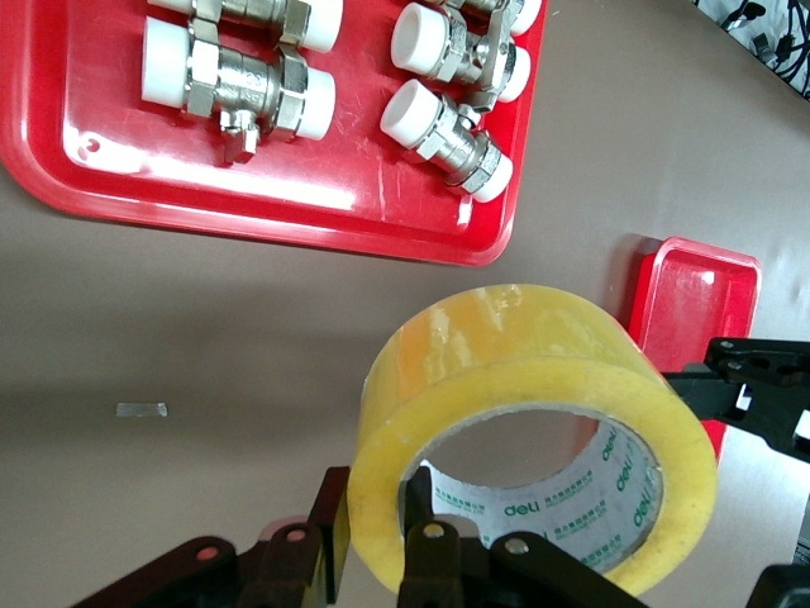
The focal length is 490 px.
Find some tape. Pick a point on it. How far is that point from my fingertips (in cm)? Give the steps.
Where the fingertips would meet: at (378, 495), depth ≈ 16.4 cm
Tape: at (487, 354), depth ≈ 12.8 cm
Forward = object depth − fingertip depth = 12.8 − 16.4 = -3.6 cm
Right of the fingertips ≈ 3.1 cm
Down from the fingertips ≈ -5.1 cm
Straight-line distance = √(forward² + right² + down²) = √((-3.6)² + 3.1² + (-5.1)²) = 7.0 cm
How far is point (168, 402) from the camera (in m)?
0.32
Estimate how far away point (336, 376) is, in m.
0.38
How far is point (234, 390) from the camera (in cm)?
34.4
